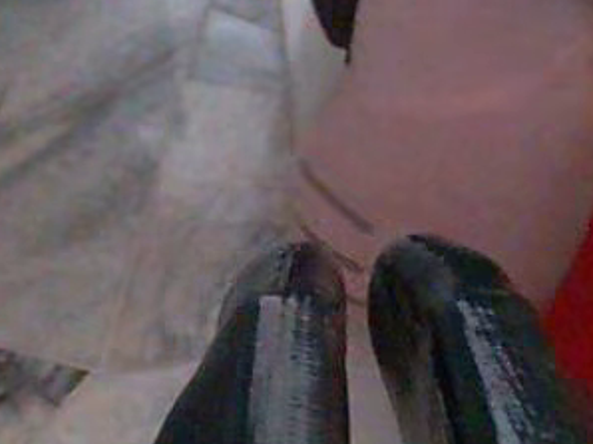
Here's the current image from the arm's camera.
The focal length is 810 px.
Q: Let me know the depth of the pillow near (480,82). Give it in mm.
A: 443 millimeters
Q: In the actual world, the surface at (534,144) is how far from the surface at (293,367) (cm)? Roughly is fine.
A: 40 centimeters
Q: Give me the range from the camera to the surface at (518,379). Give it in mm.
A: 66 millimeters
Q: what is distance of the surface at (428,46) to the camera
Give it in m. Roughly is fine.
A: 0.45 meters
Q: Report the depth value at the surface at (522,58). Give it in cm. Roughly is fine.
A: 43 centimeters
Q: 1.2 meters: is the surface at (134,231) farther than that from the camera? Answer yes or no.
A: No
